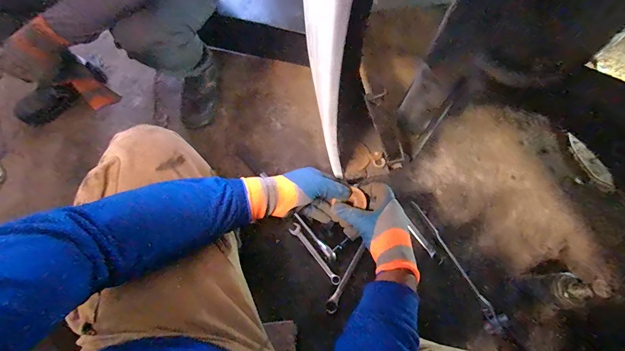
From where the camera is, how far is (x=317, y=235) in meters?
0.824

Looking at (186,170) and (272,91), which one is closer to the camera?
(186,170)

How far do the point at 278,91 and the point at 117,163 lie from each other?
0.650 m

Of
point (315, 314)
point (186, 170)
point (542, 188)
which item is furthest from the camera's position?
point (542, 188)

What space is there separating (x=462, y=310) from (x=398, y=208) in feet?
1.448

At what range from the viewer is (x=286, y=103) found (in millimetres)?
1018

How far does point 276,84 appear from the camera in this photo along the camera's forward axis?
100.7 centimetres

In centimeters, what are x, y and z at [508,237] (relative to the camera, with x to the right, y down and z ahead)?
(51.0, 16.3, 82.4)

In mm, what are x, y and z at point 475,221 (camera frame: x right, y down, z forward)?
(431, 122, 837)

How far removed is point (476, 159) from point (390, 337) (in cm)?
68.5

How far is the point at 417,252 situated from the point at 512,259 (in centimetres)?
23.4

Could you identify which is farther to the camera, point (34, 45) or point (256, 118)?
point (256, 118)

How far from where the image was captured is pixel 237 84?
97.3 centimetres

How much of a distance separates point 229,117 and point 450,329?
0.821m

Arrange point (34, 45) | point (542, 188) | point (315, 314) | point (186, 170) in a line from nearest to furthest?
1. point (186, 170)
2. point (34, 45)
3. point (315, 314)
4. point (542, 188)

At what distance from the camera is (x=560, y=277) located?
65.4 centimetres

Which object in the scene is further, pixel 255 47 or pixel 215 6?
pixel 255 47

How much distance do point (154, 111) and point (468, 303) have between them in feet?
3.277

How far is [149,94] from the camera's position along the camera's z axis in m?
0.978

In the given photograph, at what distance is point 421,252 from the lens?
0.823 metres

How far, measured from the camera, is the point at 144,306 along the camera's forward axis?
42.2 cm

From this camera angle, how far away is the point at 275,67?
1.002 meters

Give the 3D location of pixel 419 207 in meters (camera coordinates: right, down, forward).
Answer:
(0.286, 0.085, 0.851)
